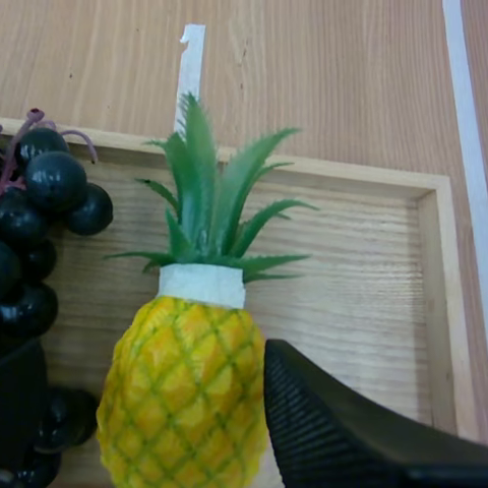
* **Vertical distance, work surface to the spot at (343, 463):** 0.117 meters
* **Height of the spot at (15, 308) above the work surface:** 0.049 meters
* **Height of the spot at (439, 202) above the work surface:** 0.024 meters
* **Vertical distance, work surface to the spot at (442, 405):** 0.017 meters
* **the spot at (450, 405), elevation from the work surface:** 0.021 meters
